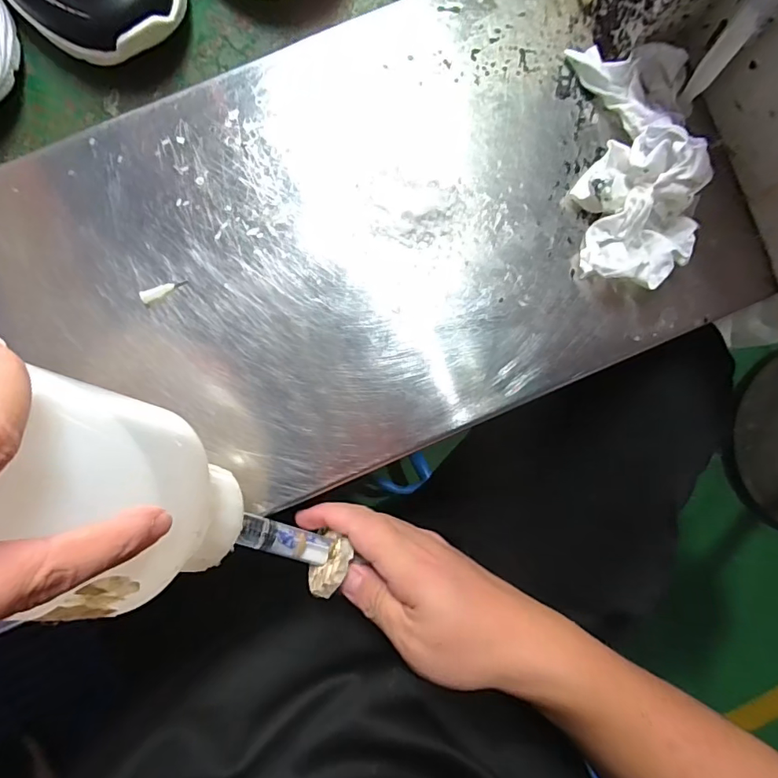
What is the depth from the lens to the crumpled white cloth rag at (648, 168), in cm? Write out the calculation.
Edges: (646, 45), (651, 290)
True span across the view ≈ 13.0 cm
Span in pixels = sqrt((651 - 646)^2 + (290 - 45)^2) = 245 px
Focal length ≈ 480 px
Depth = focal length * true span / span in pixels = 480 * 13.0 / 245 = 25.5 cm
